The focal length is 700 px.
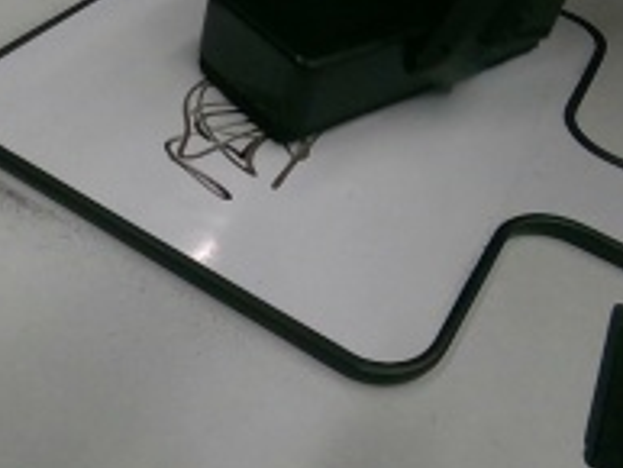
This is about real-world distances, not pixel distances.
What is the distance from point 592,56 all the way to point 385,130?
104mm

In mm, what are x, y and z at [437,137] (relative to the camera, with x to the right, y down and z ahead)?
(38, -30, 233)

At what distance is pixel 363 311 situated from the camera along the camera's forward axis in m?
0.179

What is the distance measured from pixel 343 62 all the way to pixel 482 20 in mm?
45

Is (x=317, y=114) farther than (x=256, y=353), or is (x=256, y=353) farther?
(x=317, y=114)

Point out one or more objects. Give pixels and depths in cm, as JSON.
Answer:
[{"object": "scribble", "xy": [211, 146], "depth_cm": 20.8}]

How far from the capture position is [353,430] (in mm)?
159

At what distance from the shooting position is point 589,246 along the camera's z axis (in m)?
0.215

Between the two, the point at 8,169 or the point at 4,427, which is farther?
the point at 8,169

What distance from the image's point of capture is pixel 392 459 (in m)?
0.156

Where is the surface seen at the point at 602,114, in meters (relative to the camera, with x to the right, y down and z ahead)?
(0.098, -0.040, 0.266)

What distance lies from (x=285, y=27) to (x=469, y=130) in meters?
0.070

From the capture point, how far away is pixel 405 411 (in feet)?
0.542

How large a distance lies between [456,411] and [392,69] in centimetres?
10.9

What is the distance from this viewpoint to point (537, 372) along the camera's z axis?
18.2 centimetres

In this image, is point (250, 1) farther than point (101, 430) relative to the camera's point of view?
Yes

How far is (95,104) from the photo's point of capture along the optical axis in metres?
0.210

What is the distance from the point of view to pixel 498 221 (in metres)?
0.213
